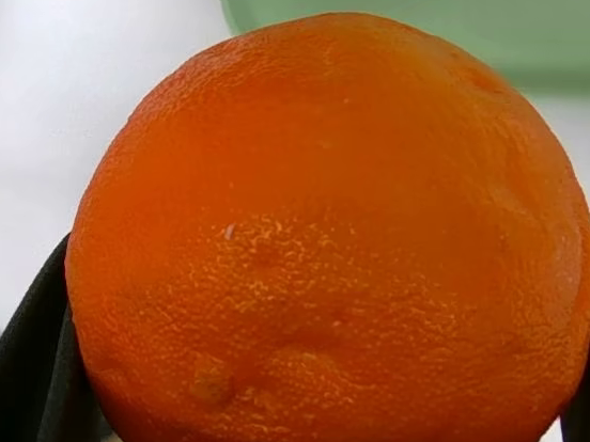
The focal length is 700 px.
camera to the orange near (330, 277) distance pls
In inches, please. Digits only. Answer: 2.7
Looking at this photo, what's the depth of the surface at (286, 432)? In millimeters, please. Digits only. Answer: 72
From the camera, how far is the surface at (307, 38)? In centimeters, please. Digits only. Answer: 8.2
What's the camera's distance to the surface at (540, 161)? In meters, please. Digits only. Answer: 0.079
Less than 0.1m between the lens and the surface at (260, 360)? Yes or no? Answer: yes
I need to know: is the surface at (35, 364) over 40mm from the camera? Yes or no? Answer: yes
